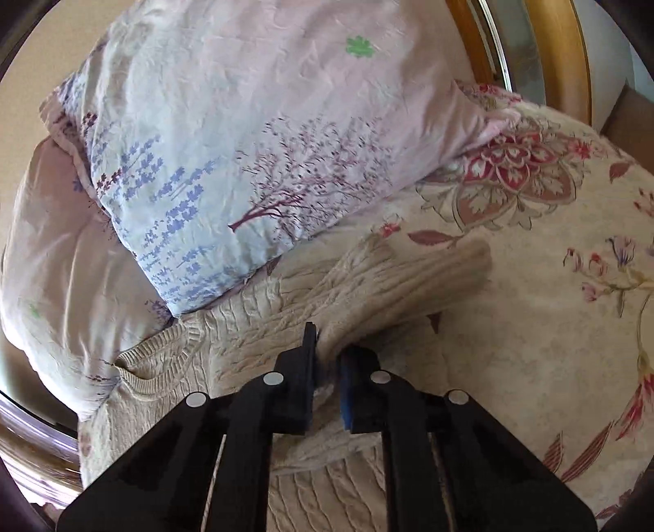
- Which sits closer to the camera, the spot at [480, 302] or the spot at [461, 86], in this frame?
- the spot at [480, 302]
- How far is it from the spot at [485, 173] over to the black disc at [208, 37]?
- I can't tell, because I don't see any black disc.
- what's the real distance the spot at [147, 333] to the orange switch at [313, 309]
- I can't tell, because I don't see any orange switch.
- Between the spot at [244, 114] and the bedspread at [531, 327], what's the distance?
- 0.238 m
